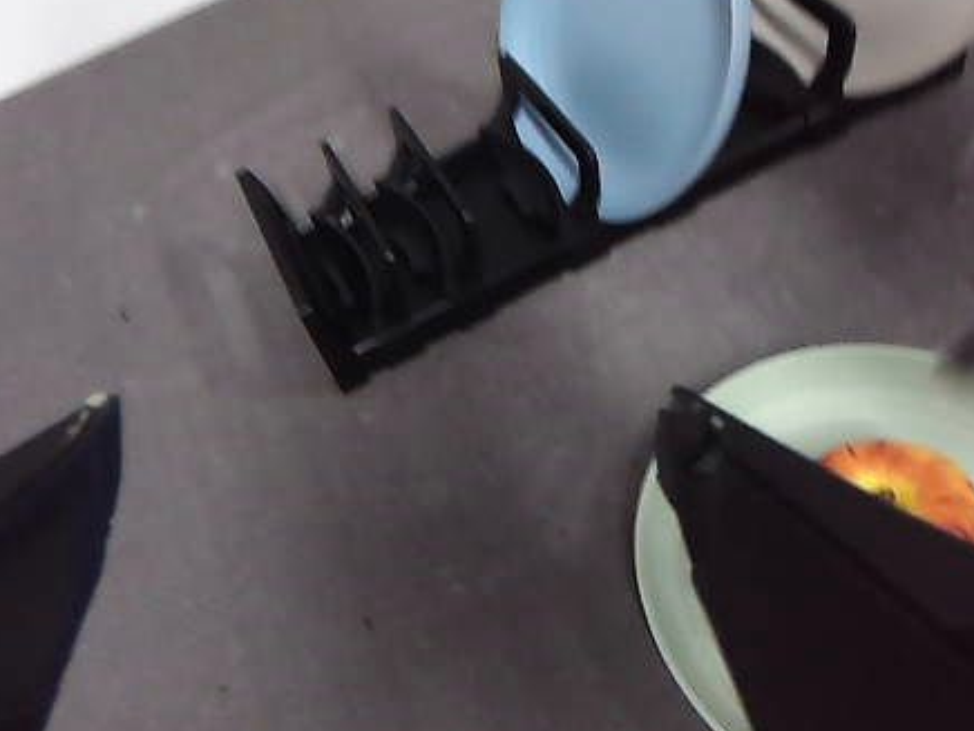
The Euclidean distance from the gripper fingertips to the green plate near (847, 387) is 416 millimetres.
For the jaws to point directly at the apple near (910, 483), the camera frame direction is down.
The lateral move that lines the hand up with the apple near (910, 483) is 200 millimetres to the right.
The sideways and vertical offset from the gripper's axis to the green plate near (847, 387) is 216 millimetres to the right and 172 millimetres down.
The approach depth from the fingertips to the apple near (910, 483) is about 219 millimetres.
